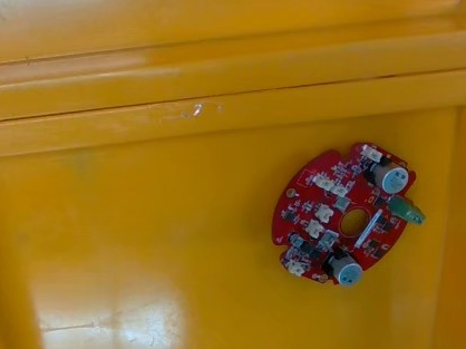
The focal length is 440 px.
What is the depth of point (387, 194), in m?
0.26
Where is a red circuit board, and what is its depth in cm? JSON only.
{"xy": [348, 184], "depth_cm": 25.3}
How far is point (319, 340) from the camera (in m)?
0.31
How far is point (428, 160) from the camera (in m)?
0.26
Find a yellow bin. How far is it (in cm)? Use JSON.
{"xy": [119, 95], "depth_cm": 18.1}
